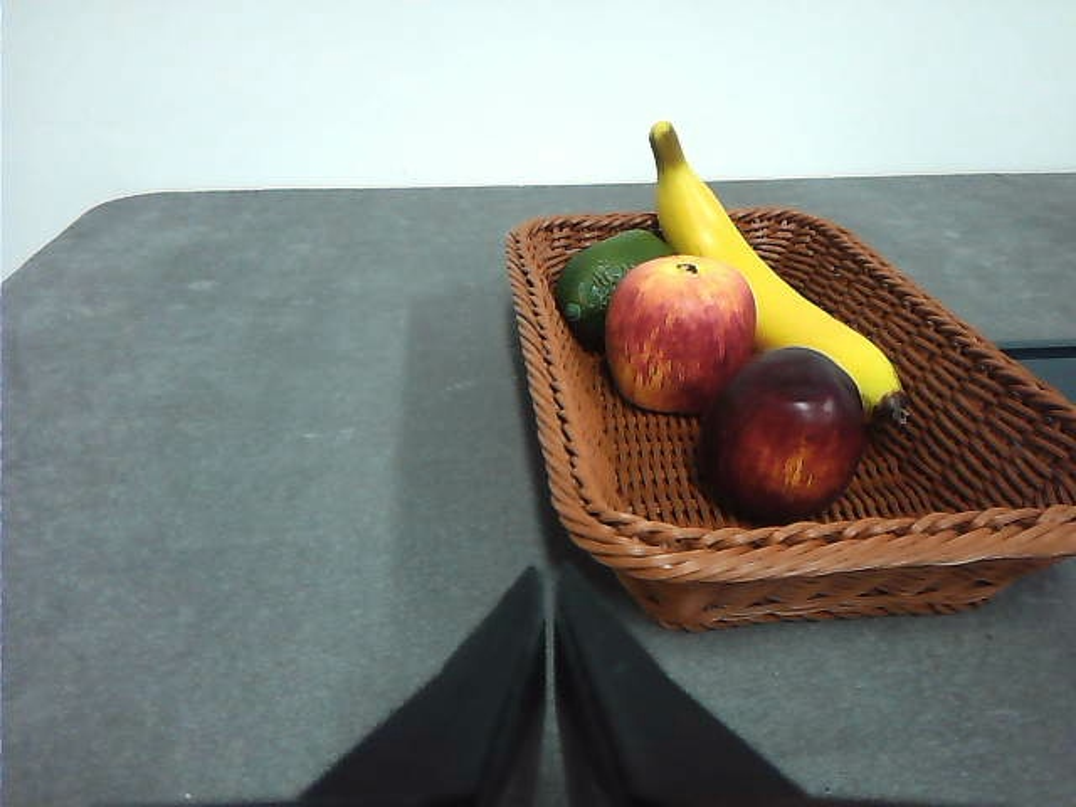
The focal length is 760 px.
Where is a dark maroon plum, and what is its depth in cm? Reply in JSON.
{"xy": [782, 431], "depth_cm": 27.3}
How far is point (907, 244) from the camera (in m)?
0.605
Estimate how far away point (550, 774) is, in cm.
22.5
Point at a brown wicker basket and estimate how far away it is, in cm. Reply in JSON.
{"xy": [589, 488], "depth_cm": 23.3}
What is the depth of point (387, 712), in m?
0.240
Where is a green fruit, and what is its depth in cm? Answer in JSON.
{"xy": [601, 278], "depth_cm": 39.6}
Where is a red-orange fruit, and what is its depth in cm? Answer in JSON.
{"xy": [680, 330], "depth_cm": 33.1}
